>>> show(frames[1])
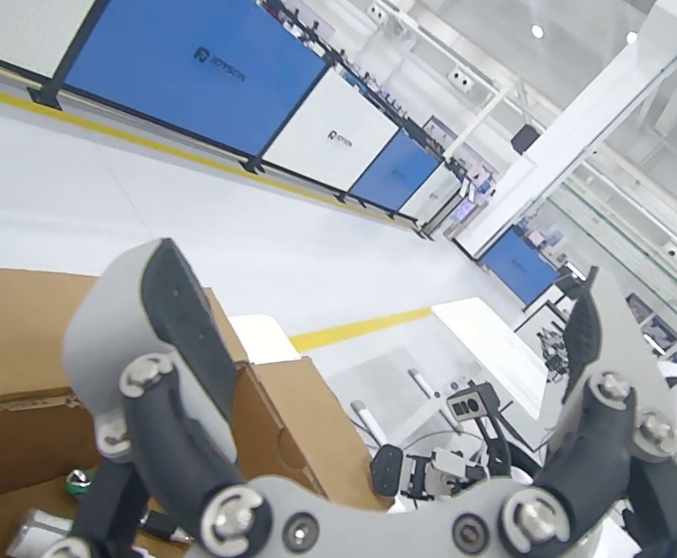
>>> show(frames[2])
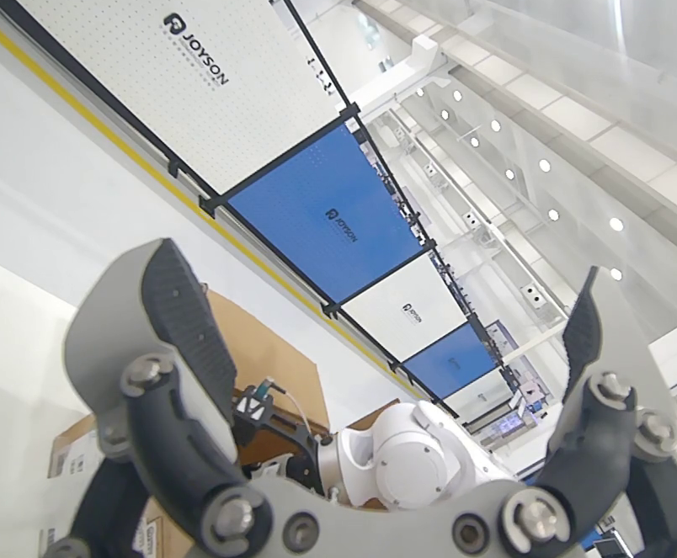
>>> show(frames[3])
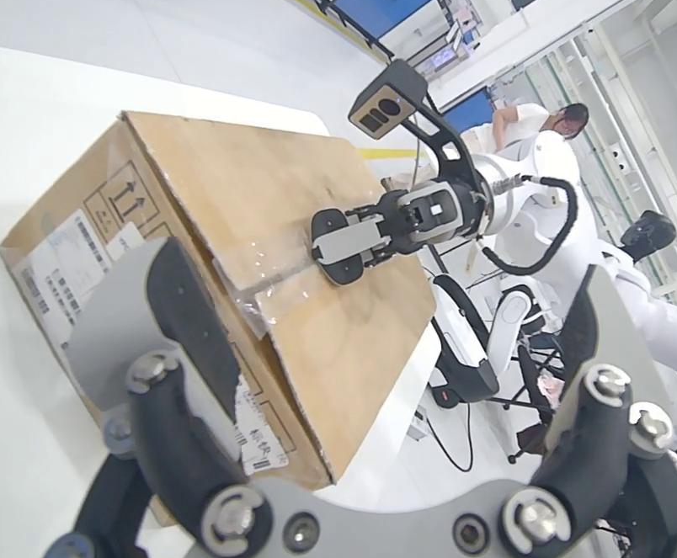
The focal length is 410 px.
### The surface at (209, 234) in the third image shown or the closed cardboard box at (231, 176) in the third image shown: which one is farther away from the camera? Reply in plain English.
It would be the closed cardboard box at (231, 176) in the third image shown.

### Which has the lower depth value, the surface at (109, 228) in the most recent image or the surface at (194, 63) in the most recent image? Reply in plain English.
Looks like the surface at (109, 228) in the most recent image.

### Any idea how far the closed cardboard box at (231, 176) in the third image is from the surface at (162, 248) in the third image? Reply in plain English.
Estimated: 0.18 m.

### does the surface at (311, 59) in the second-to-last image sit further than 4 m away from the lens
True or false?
false

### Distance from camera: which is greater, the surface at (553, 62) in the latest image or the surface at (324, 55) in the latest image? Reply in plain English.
The surface at (553, 62) in the latest image, by depth.

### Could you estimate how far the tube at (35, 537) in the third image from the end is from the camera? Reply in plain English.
0.37 m.

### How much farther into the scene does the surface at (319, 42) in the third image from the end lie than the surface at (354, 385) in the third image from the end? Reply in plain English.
0.71 m, approximately.

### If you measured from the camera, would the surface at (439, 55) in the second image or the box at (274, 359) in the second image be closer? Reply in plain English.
The box at (274, 359) in the second image.

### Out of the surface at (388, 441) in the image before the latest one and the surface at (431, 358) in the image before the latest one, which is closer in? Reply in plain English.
I'd say the surface at (388, 441) in the image before the latest one.

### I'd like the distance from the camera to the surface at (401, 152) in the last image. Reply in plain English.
Close to 3.89 m.

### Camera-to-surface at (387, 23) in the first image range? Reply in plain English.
Depth: 7.76 m.

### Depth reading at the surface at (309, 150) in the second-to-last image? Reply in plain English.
Estimated at 2.63 m.

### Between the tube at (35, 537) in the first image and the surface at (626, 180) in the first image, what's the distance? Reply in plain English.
Best guess: 9.14 m.

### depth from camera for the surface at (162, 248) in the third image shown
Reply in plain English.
Estimated at 0.10 m.

